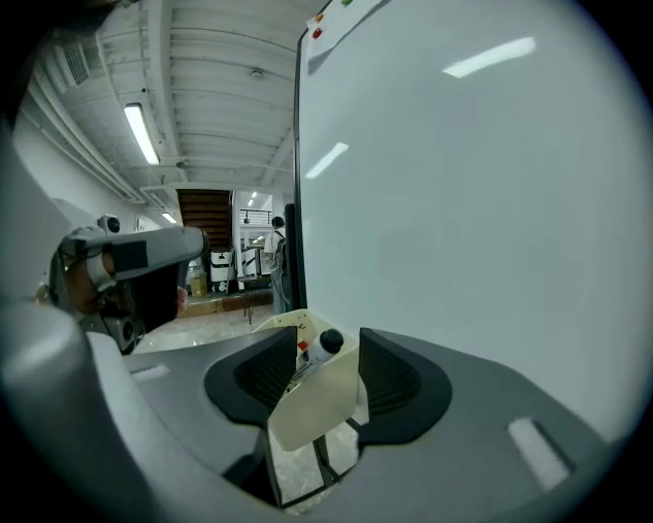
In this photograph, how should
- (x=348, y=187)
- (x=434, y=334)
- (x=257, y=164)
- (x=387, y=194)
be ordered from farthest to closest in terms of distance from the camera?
(x=257, y=164) > (x=348, y=187) > (x=387, y=194) > (x=434, y=334)

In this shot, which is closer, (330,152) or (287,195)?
(330,152)

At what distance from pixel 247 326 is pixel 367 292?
255.3 centimetres

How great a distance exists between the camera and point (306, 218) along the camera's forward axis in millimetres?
218

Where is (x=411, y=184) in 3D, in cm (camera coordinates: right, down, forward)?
(5.8, -5.3, 9.3)

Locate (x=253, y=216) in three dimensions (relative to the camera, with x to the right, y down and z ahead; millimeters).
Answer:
(-1528, -941, 3003)

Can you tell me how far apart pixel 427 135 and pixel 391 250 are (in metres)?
0.086

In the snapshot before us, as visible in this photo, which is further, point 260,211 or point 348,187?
point 260,211

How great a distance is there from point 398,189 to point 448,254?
0.057 metres

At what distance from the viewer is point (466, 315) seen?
7.1 cm

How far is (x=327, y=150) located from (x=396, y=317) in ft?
0.634

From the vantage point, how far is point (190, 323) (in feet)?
6.952

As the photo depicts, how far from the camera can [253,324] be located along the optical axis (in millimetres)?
2203

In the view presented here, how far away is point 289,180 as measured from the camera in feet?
9.705

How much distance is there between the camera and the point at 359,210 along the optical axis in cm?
13.6

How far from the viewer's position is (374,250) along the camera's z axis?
12.7 cm

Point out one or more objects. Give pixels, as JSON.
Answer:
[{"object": "tray", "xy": [308, 404]}, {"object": "white marker", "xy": [320, 349]}]

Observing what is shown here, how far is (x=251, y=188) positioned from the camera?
278.8cm
